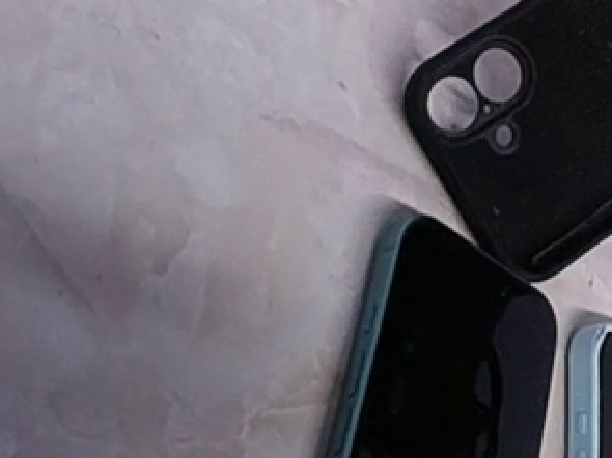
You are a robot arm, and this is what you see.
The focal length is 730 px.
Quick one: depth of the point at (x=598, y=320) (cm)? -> Approx. 26cm
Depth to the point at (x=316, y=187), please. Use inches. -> Approx. 7in
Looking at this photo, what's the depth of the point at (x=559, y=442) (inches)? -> Approx. 9in
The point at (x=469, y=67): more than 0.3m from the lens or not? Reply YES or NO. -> NO
